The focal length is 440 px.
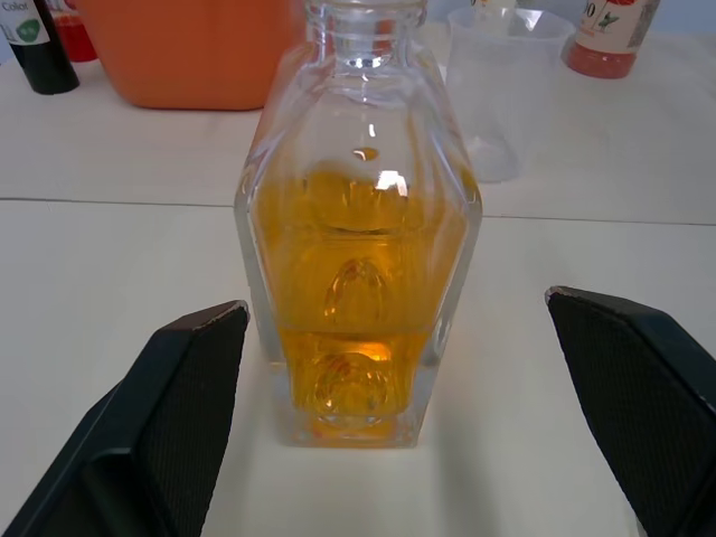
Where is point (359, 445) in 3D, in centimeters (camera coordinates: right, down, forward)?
(0.1, 6.6, 16.6)

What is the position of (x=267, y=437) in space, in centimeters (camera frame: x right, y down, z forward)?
(-3.4, 6.4, 16.7)

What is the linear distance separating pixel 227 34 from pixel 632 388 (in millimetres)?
329

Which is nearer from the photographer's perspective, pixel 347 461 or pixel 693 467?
pixel 693 467

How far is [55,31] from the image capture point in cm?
36.7

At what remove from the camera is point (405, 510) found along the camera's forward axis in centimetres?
15.0

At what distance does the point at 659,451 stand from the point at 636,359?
14mm

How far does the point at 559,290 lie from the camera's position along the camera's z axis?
0.301 ft

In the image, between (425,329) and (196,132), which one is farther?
(196,132)

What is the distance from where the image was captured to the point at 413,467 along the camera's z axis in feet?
0.527

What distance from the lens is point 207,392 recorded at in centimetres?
7.5

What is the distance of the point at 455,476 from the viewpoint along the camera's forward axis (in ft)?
0.520

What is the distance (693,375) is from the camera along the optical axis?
0.062 metres

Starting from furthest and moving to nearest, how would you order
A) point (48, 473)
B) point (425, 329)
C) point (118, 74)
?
point (118, 74)
point (425, 329)
point (48, 473)

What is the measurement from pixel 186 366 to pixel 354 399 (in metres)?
0.090

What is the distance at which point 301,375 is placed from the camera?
14.6 cm

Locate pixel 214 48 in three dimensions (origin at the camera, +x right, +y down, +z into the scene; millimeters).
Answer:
(-103, -157, 318)

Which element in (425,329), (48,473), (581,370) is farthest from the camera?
(425,329)

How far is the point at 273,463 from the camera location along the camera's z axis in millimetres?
160

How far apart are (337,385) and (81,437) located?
0.314 feet

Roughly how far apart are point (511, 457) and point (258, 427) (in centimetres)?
9.5

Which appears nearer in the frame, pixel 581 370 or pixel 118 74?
pixel 581 370
